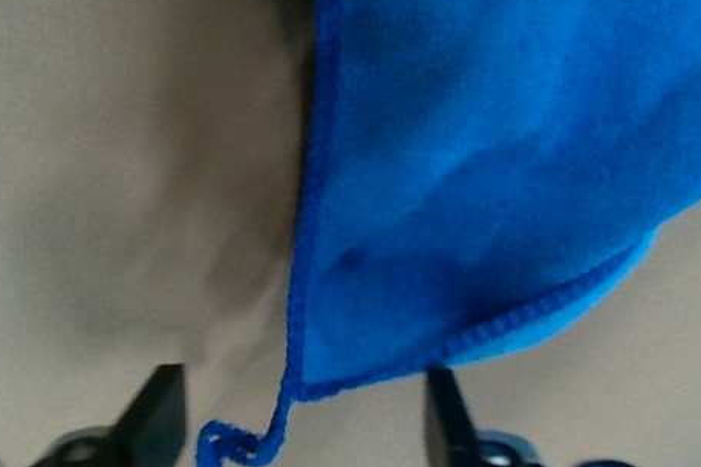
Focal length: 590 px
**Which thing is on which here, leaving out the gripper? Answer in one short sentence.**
A blue cloth is on a plain beige surface.

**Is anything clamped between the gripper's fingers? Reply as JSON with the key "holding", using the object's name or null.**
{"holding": null}

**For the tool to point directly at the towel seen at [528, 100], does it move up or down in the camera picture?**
Shift up.

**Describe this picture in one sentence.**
A blue cloth with a stitched edge and a curled loose end at its corner is seen against a beige surface, with the dark fingers of an open gripper at the bottom.

